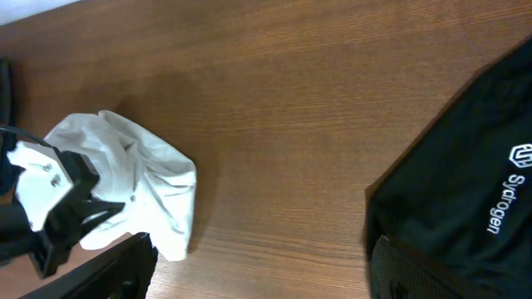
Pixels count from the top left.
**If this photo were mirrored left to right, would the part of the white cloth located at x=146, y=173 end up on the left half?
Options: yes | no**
no

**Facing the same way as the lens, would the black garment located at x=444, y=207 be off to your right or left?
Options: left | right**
right

